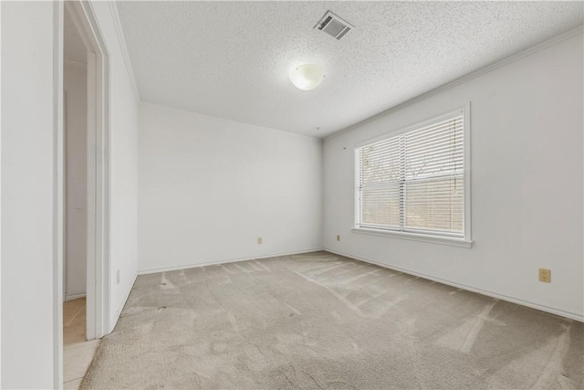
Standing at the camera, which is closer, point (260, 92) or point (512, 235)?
point (512, 235)

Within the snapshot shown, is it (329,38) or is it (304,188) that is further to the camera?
(304,188)

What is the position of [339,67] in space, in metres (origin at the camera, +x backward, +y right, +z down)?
(-2.39, 0.49, -1.30)

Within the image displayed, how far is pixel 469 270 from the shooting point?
2.55 meters

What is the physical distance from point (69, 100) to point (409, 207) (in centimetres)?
421

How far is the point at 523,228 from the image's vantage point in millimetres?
2182

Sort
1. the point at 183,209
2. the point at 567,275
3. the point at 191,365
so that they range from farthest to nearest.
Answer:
1. the point at 183,209
2. the point at 567,275
3. the point at 191,365

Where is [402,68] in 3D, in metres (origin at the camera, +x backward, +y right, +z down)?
(-2.42, 1.15, -1.30)

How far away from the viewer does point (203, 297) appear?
93.9 inches

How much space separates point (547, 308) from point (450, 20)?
2531mm

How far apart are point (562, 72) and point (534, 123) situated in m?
0.43

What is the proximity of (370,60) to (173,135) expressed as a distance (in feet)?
9.10

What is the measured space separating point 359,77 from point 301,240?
119 inches

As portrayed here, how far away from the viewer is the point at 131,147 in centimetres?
268

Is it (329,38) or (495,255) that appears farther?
(495,255)

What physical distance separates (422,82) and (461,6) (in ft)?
3.47

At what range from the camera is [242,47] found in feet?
6.91

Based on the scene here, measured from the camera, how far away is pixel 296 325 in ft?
6.05

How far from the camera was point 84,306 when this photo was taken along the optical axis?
2.21 meters

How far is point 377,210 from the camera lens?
12.3 ft

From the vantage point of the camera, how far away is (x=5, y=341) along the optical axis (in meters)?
0.60

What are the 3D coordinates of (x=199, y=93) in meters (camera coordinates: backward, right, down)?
(-2.97, -1.18, -1.29)

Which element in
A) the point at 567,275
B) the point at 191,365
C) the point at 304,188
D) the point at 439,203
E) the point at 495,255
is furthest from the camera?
the point at 304,188
